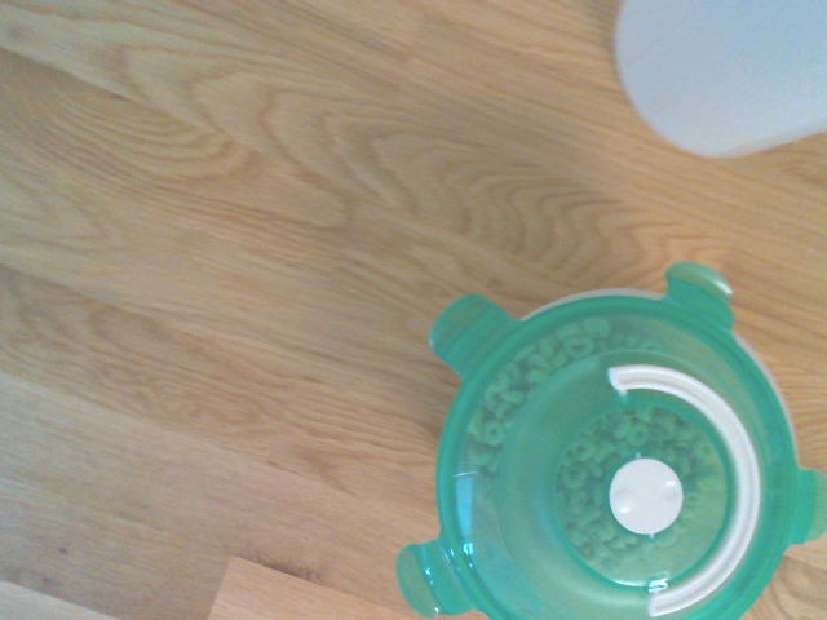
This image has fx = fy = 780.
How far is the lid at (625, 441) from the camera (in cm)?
32.5
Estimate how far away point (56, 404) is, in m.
0.40
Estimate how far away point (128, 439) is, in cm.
40.4
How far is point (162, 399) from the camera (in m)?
0.41
